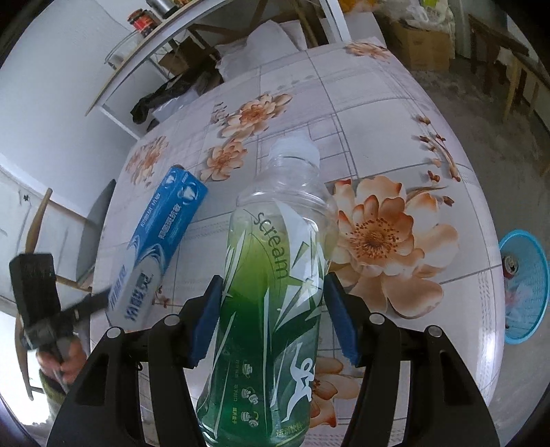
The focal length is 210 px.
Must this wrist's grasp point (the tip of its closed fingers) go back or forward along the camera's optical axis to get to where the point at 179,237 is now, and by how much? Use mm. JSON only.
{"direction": "forward", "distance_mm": 99}

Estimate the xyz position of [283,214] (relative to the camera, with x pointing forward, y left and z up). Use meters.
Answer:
(0.106, -0.005, 0.006)

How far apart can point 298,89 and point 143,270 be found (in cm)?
30.9

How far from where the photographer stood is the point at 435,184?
0.131 meters

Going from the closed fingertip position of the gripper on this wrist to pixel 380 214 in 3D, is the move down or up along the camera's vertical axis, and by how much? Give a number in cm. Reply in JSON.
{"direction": "up", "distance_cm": 4.6}

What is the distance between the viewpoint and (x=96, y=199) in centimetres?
111.1

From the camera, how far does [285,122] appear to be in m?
0.238

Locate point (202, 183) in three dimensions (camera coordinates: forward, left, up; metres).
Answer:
(0.235, 0.081, 0.051)

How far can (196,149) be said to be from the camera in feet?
1.004

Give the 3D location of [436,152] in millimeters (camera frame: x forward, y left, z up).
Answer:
(139, -148, 68)

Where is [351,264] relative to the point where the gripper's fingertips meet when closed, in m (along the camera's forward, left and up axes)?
(0.014, -0.056, 0.009)

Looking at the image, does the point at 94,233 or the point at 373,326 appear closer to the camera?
the point at 373,326

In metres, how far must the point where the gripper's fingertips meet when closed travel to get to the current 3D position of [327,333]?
0.053

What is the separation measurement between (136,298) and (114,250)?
0.193 m

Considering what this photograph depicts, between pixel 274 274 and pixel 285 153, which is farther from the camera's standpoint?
pixel 285 153

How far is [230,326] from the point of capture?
9.6cm

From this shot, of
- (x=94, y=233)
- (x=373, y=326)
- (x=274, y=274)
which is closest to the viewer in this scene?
(x=373, y=326)

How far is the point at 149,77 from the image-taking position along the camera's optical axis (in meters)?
1.029

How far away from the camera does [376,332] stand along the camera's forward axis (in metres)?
0.067

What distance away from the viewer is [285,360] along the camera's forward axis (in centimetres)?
8.6

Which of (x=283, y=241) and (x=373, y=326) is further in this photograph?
(x=283, y=241)

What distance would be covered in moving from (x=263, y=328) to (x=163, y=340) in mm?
46

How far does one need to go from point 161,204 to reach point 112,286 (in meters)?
0.121

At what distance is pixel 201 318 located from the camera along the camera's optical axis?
0.080 m

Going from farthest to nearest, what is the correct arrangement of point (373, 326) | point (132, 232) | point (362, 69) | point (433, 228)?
point (132, 232) > point (362, 69) > point (433, 228) > point (373, 326)

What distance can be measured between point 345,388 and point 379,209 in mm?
134

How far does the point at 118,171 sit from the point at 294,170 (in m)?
1.687
